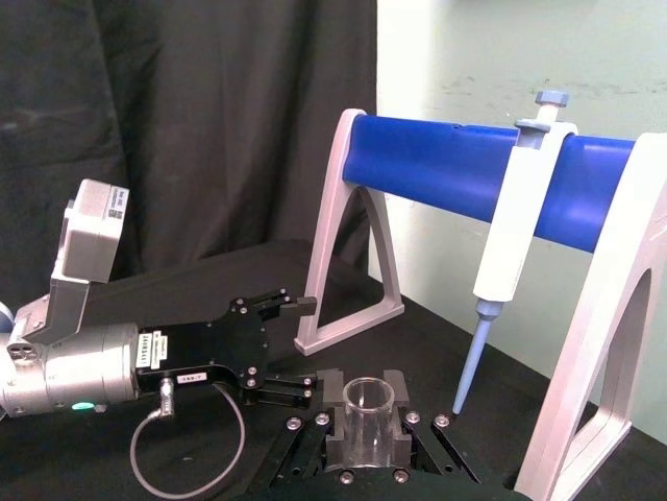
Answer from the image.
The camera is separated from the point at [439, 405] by 42 cm.
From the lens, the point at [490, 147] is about 31 cm away.
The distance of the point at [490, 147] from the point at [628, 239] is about 12 cm.
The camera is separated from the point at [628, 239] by 23 cm.
